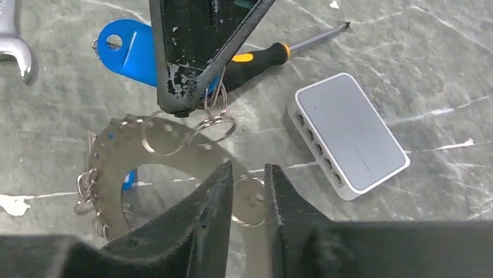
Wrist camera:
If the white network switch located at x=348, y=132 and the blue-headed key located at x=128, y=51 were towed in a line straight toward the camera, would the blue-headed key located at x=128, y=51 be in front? yes
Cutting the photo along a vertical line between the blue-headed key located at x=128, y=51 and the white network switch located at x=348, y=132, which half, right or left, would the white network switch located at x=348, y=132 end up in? right
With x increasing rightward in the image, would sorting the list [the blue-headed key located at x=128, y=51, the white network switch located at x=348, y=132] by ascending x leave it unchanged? yes
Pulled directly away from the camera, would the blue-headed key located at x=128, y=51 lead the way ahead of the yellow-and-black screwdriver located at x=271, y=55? no
